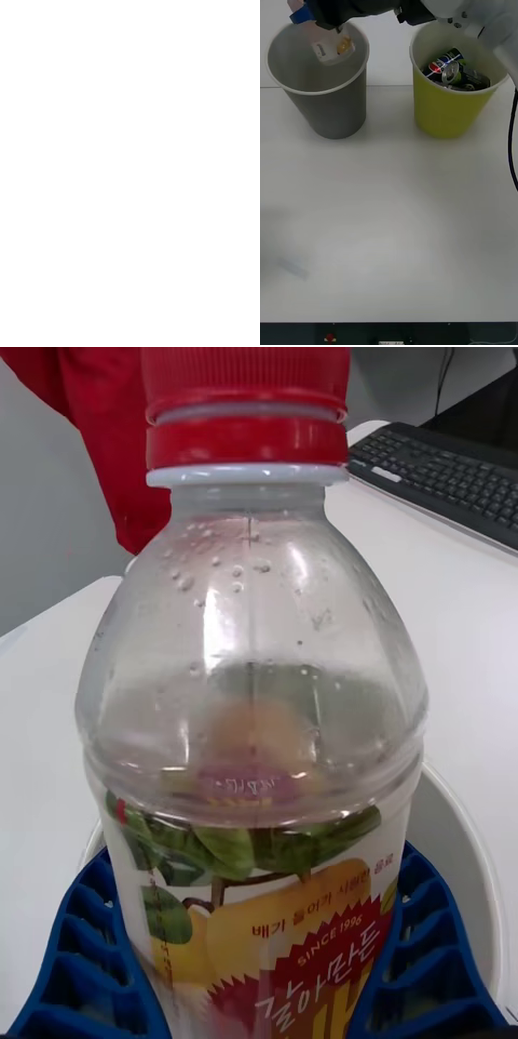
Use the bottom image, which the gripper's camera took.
Depth estimate for pixel column 60, row 510, please.
A. 75.0cm
B. 41.0cm
C. 137.3cm
C. 137.3cm
Range to pixel column 419, row 602?
A. 28.0cm
B. 13.6cm
C. 57.8cm
C. 57.8cm
how far away is pixel column 40, row 812 from the camera in this shot
A. 8.5cm
B. 27.7cm
C. 50.0cm
D. 15.3cm
C. 50.0cm
Please tell me the depth of pixel column 123, row 355 as seen from the camera.
A. 29.7cm
B. 58.3cm
C. 114.5cm
D. 15.1cm
B. 58.3cm
If I drew a straight line from pixel column 391, row 425 to pixel column 40, row 812, how long would it be?
A. 29.1cm
B. 51.5cm
C. 91.0cm
D. 161.1cm
C. 91.0cm
Given 100cm, is pixel column 70, row 798 nearer the camera than that?
A. No
B. Yes
B. Yes
From this vantage point, how far off is pixel column 60, row 617?
A. 24.3cm
B. 40.6cm
C. 113.3cm
D. 67.8cm
D. 67.8cm
Based on this photo, what's the distance between pixel column 419, row 602 and pixel column 60, row 510?
A. 228.9cm
B. 126.3cm
C. 414.6cm
D. 69.7cm
B. 126.3cm
